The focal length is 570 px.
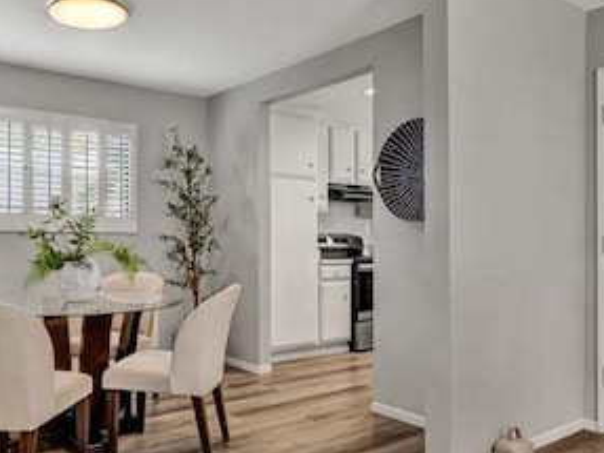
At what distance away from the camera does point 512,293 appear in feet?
10.00

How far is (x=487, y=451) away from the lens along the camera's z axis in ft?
9.46

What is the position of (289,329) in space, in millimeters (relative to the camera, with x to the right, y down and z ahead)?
(-143, 920, 5038)

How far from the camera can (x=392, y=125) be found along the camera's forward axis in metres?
3.68

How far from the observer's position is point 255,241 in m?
4.72

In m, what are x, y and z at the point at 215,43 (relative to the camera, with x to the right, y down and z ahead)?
(-0.60, -1.23, 3.79)

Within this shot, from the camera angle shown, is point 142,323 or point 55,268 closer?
point 55,268

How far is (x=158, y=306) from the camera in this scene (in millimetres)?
2950

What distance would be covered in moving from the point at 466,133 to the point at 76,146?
301 cm

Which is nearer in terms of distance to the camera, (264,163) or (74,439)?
(74,439)

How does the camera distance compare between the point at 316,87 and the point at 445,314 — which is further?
the point at 316,87

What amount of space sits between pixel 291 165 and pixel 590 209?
2.35 m

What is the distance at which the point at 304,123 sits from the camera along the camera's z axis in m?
5.15

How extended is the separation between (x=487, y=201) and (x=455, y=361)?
2.58ft

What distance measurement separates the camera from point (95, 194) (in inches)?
175

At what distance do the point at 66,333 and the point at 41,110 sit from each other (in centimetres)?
221

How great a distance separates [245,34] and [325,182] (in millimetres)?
2079

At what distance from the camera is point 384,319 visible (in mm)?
3776

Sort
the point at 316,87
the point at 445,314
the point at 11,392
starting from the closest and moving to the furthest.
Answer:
the point at 11,392, the point at 445,314, the point at 316,87

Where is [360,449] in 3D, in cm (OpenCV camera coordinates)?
(29, 119, 306)

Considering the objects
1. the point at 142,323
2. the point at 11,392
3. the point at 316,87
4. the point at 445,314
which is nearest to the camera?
the point at 11,392

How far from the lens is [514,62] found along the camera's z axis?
10.1 feet

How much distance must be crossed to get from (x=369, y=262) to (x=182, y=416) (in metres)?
2.66
